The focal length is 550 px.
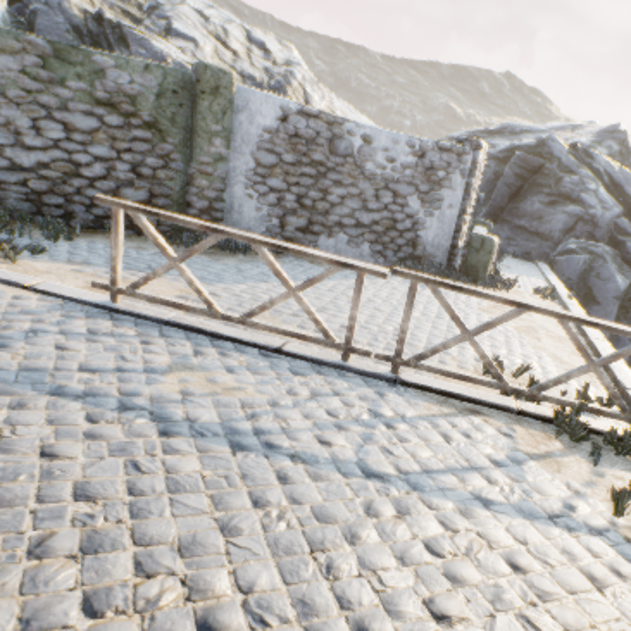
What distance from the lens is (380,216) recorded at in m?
13.0

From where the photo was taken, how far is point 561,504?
4204 mm

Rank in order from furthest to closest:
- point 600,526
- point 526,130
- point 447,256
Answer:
point 526,130
point 447,256
point 600,526

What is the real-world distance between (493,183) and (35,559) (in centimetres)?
2364

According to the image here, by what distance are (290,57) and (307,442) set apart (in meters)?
20.5

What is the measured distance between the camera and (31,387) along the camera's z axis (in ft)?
16.2

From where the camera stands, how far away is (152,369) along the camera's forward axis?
563 cm

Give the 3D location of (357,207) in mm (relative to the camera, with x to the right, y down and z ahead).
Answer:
(1026, -2359, 12790)

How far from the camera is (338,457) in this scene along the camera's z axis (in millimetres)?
4475

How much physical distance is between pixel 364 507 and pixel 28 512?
206 cm

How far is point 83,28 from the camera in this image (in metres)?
13.5

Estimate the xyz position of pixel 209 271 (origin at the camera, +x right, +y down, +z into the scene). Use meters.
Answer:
(-1.70, -0.68, 9.83)

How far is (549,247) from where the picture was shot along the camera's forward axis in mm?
19943

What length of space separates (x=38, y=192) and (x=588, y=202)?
17637 mm

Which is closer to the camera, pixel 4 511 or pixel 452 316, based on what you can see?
pixel 4 511

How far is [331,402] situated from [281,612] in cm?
280

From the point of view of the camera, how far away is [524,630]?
9.32ft

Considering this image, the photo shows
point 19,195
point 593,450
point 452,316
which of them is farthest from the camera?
point 19,195

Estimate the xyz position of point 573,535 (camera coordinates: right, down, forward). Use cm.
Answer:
(197, 167, 380)

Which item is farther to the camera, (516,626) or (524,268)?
(524,268)

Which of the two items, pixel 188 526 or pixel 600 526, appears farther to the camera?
pixel 600 526

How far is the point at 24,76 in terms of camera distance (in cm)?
1042

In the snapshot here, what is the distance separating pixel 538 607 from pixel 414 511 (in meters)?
1.11
